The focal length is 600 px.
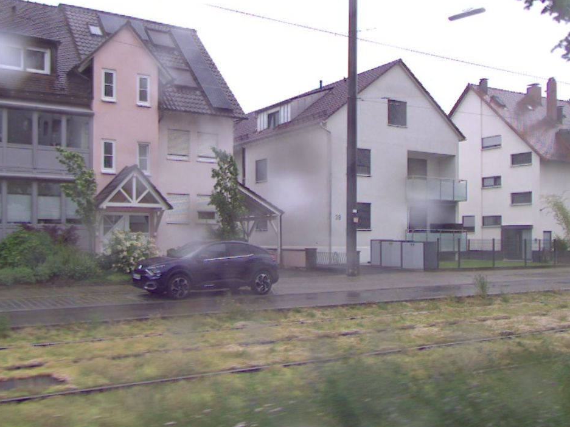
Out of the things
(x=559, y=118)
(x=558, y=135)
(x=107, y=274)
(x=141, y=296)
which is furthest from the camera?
(x=559, y=118)

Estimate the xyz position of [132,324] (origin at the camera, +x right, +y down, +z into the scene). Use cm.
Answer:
(-256, 180, 981)

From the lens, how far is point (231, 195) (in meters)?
23.4

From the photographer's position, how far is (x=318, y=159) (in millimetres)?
31622

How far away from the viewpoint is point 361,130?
32.7m

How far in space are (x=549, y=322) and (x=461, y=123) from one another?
36.6 meters

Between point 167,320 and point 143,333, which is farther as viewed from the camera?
point 167,320

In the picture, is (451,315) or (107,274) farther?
(107,274)

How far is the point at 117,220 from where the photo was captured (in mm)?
23636

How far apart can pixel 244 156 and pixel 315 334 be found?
95.7 feet

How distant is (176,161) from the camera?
85.2 feet

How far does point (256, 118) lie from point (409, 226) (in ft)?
37.8

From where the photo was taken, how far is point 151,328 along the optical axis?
9.61 metres

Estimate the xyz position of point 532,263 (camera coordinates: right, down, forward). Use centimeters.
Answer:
(1199, 237, 3028)

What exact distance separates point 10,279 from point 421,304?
39.2ft

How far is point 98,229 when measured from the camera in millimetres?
23138

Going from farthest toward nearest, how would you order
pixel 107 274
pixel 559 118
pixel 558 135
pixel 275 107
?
pixel 559 118 → pixel 558 135 → pixel 275 107 → pixel 107 274

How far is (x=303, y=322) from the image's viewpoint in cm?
1033

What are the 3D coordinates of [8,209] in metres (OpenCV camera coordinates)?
(-10.20, -0.15, 21.35)

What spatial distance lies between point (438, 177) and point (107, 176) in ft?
65.4

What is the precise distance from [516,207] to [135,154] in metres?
27.9

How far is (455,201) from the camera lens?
36.9 metres
